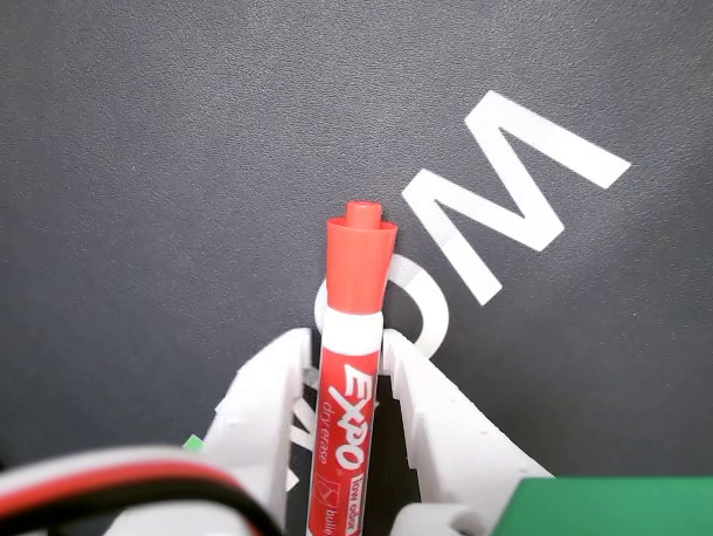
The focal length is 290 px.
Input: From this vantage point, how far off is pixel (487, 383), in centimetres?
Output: About 11.4cm
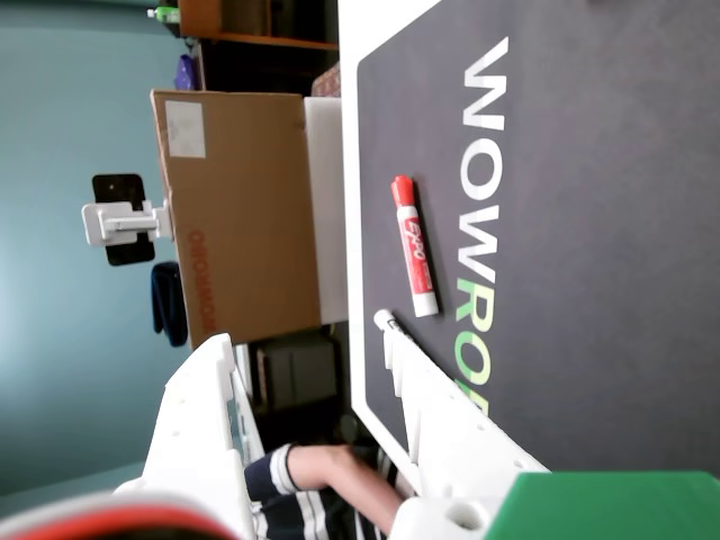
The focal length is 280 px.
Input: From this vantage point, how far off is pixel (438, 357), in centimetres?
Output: About 25.7cm
